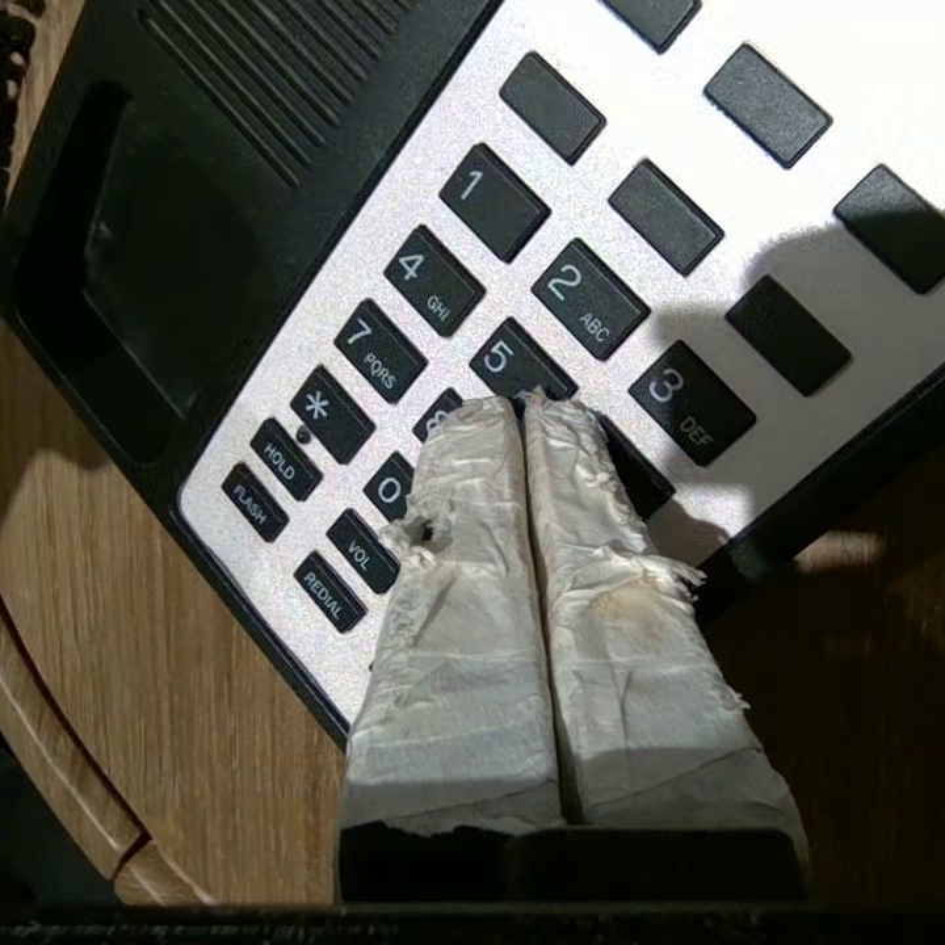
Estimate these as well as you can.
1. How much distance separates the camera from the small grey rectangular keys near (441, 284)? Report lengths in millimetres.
approximately 136 millimetres
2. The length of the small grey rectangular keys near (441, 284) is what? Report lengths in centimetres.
approximately 1.6 centimetres
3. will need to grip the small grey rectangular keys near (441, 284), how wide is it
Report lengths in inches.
approximately 0.4 inches
